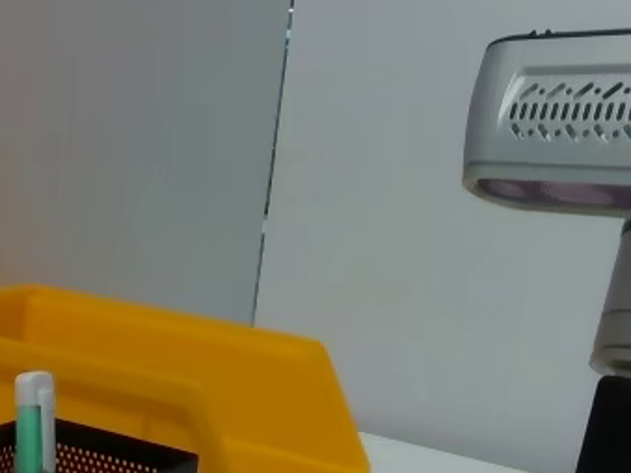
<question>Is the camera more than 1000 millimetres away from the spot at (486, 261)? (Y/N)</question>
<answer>N</answer>
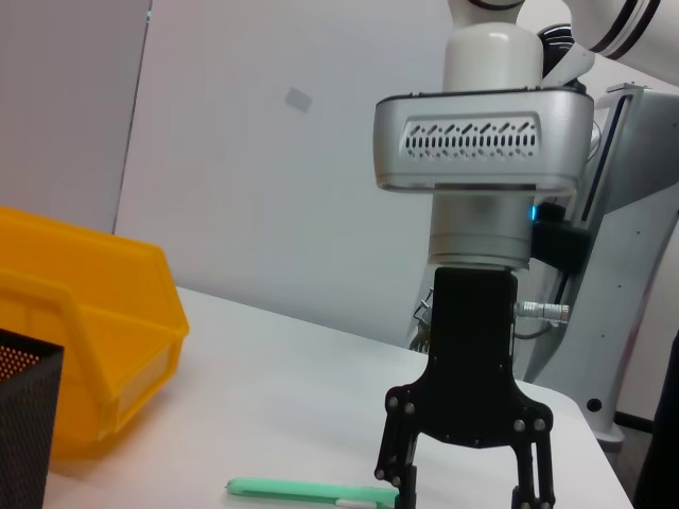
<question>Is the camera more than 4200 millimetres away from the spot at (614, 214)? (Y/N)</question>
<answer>N</answer>
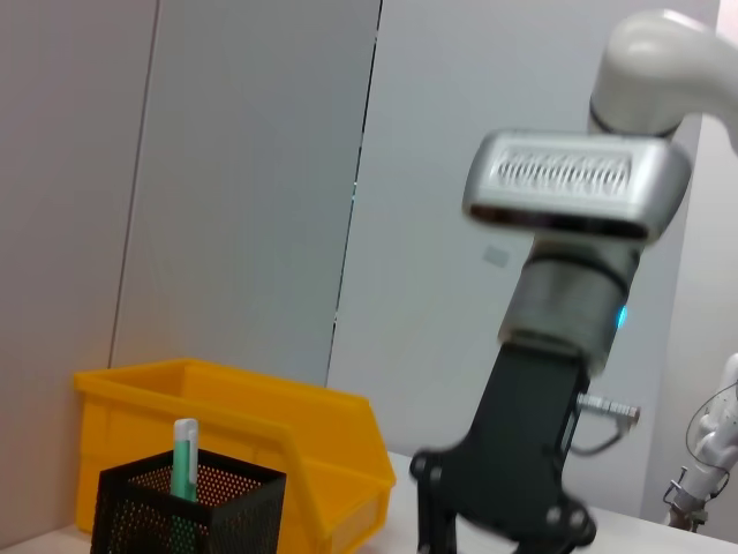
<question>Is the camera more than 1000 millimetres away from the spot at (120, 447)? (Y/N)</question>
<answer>N</answer>
